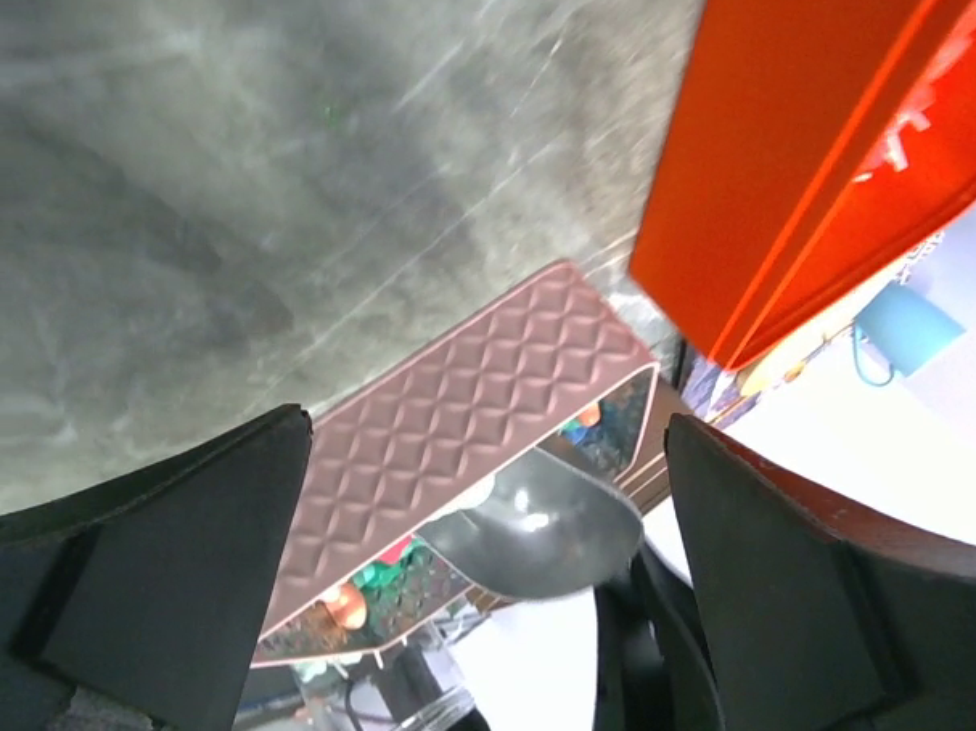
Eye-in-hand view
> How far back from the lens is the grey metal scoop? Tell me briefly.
Depth: 34.3cm.
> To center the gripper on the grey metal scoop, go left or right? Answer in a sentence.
It's right for the grey metal scoop.
